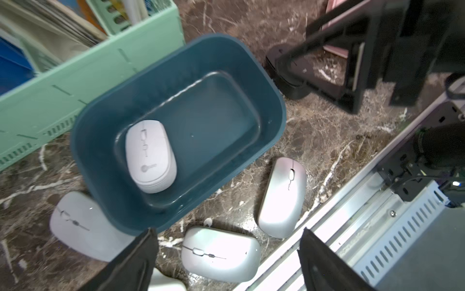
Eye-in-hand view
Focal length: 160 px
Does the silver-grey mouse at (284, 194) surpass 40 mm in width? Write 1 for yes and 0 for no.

1

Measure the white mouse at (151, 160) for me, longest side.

~99 mm

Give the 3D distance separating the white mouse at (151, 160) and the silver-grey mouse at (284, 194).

~196 mm

